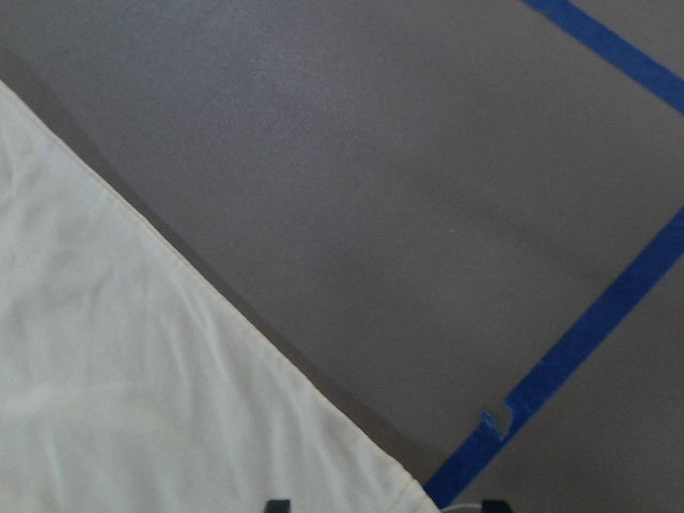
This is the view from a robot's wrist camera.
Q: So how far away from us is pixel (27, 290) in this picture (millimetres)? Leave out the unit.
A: 207
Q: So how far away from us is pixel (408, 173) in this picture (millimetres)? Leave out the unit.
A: 185
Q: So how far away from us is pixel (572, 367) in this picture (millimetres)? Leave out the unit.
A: 165
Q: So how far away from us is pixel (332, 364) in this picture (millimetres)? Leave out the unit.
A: 179
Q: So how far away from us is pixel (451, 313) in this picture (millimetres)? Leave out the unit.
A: 174
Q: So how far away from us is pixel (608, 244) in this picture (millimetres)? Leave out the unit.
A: 168
